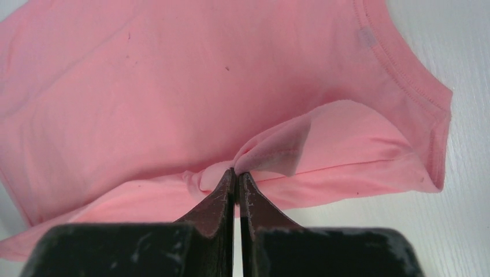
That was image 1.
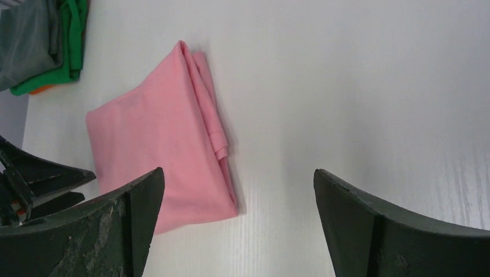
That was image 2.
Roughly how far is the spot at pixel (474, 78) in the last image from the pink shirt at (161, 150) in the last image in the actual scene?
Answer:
329 millimetres.
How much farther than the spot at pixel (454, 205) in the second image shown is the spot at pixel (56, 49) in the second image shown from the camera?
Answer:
296 millimetres.
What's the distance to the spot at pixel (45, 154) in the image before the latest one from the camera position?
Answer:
372 millimetres.
